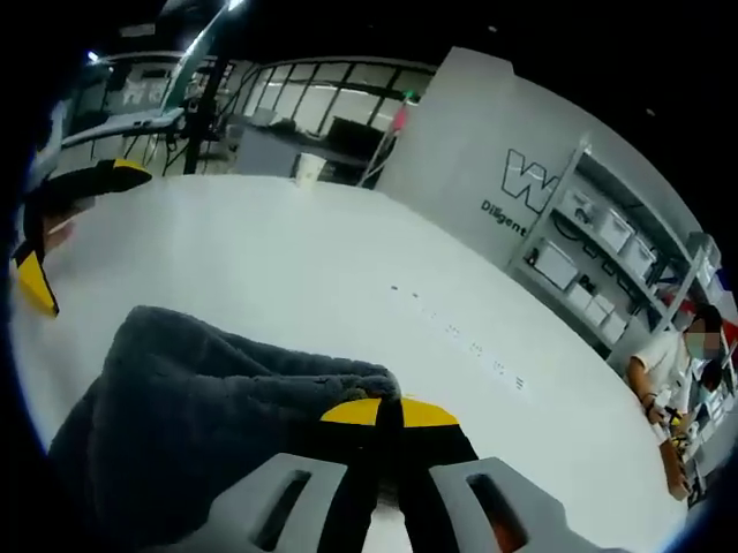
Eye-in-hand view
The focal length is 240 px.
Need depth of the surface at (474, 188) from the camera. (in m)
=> about 2.212 m
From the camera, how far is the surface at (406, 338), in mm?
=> about 266 mm
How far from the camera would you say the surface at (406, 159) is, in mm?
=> about 2346 mm
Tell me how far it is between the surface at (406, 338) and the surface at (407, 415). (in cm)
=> about 17.8 cm
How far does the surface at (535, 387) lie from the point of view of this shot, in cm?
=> about 29.0 cm
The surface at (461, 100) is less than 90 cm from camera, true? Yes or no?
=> no
